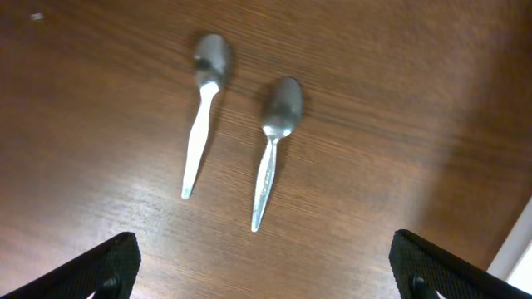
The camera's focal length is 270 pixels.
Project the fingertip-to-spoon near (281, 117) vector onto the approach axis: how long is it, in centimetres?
12.0 cm
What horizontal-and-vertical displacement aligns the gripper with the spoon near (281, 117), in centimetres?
right: 1.1 cm and up: 0.6 cm
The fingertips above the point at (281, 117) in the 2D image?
no
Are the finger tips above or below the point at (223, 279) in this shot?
above
